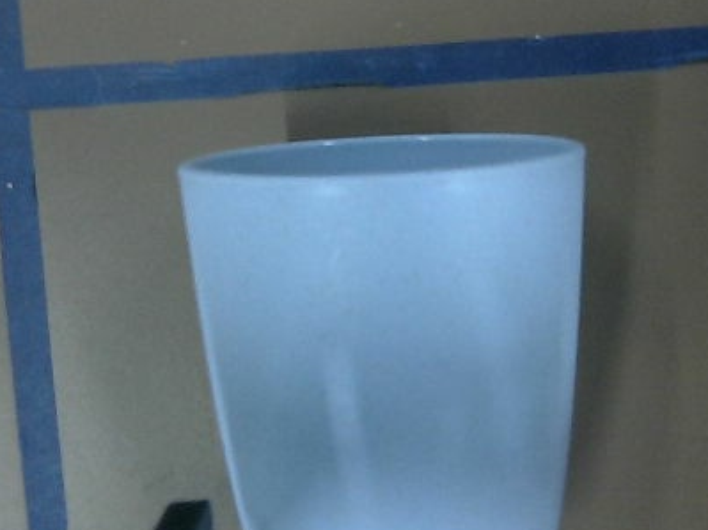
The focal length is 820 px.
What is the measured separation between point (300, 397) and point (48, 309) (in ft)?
0.297

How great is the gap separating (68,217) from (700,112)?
0.158 m

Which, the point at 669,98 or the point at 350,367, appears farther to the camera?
the point at 669,98

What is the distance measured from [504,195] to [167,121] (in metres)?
0.099

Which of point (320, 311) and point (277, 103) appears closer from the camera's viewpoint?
point (320, 311)

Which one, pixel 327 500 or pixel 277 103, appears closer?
pixel 327 500

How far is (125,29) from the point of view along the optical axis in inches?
7.83

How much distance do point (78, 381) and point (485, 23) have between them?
0.134 metres

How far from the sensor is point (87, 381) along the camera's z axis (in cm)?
21.1

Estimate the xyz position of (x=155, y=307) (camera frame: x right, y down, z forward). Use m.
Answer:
(-0.049, 0.010, 0.208)

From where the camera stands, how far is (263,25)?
19.8 centimetres

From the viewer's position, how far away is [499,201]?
13.6cm

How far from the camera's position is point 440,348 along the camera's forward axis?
0.140m

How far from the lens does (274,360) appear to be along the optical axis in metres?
0.149

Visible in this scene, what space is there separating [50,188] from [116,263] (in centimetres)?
2.4

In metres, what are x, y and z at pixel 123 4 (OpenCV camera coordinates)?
(-0.055, -0.063, 0.198)

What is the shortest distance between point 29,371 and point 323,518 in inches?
3.85

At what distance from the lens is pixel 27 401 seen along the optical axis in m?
0.212

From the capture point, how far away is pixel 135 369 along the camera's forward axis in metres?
0.210

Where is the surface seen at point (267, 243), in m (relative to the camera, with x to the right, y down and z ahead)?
(-0.015, -0.004, 0.143)

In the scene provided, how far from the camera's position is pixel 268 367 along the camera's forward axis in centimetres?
15.0
